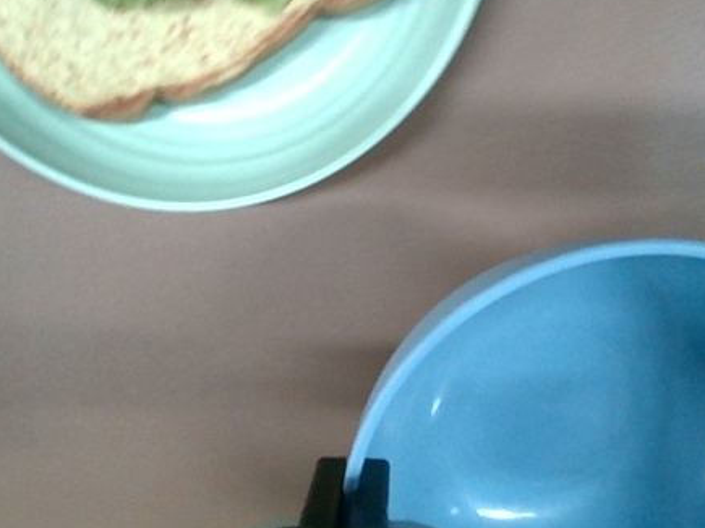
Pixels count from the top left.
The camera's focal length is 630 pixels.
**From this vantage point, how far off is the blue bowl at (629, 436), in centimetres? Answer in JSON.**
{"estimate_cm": 18.6}

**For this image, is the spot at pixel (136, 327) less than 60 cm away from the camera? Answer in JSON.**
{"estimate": true}

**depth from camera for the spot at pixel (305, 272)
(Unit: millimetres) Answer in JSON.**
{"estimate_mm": 243}

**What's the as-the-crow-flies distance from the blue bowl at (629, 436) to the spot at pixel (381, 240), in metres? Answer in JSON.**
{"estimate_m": 0.109}

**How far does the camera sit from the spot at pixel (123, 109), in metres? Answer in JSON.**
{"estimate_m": 0.213}

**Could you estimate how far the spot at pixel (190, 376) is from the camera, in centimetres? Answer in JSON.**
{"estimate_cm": 25.6}

